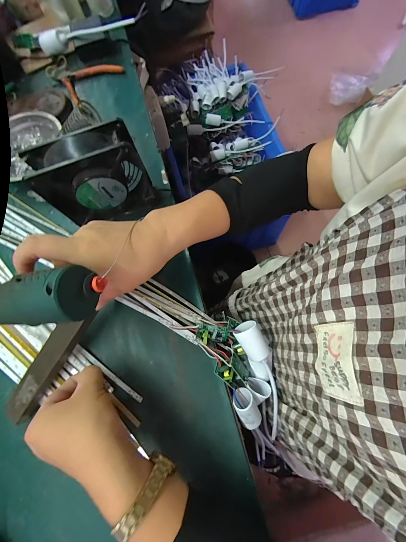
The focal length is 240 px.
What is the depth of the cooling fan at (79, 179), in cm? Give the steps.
Opposite edges: (21, 181), (133, 143)
Real span: about 15.1 cm
Apparent span = sqrt((133 - 21)^2 + (181 - 143)^2) = 118 px
Distance = focal length * real span / apparent span = 240 * 15.1 / 118 = 30.7 cm
